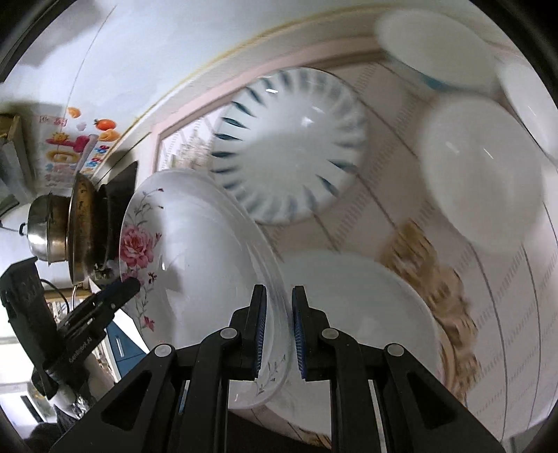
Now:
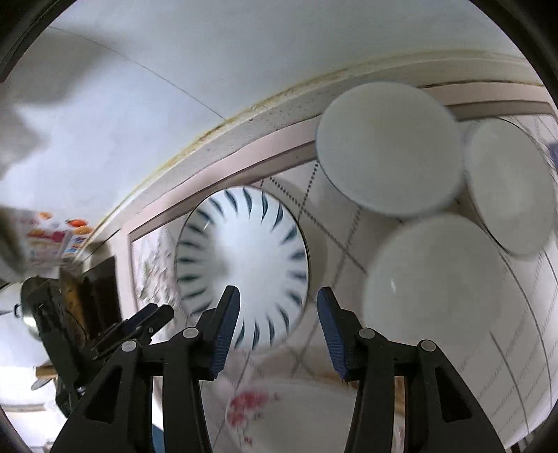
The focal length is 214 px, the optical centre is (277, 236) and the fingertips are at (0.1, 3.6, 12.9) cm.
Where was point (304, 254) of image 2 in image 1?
[360, 124]
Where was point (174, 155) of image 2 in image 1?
[230, 48]
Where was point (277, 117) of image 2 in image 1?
[338, 25]
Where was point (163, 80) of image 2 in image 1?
out of view
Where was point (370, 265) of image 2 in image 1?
[419, 141]
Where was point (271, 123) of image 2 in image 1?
[332, 30]
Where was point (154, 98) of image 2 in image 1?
out of view
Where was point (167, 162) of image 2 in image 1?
[222, 55]
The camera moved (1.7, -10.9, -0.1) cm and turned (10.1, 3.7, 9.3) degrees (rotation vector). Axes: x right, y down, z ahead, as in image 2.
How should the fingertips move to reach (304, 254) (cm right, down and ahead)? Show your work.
Same point in image 1: (360, 124)
Lens distortion: too large to triangulate
Depth ≈ 20.9 cm
Right of the camera = (x - centre x) * depth / focal length = (304 - 277) * 20.9 / 214 = 2.6 cm
Down from the camera = (y - centre y) * depth / focal length = (254 - 236) * 20.9 / 214 = 1.8 cm
Offset = (right, down, depth) - fingertips = (2.6, 1.8, 20.9) - (0.1, 3.6, 12.9) = (2.5, -1.8, 8.0) cm
Is that point where the fingertips would close? no
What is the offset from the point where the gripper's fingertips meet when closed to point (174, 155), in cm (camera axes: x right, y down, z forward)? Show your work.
Same point in image 1: (230, 48)
Lens distortion: too large to triangulate
Depth ≈ 22.3 cm
Right of the camera ≈ -12.4 cm
Down from the camera ≈ -9.7 cm
Offset = (right, down, depth) - fingertips = (-12.4, -9.7, 22.3) - (0.1, 3.6, 12.9) = (-12.5, -13.3, 9.4) cm
Is that point where the fingertips would close? no
